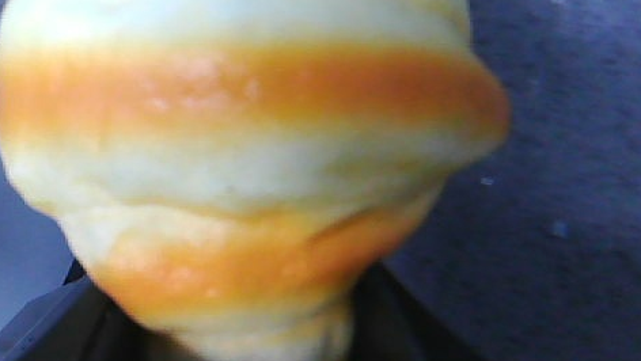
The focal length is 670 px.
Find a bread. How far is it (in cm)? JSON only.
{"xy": [245, 92], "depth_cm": 7.1}
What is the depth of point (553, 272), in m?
0.212
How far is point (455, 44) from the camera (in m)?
0.086
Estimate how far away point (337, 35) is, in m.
0.074
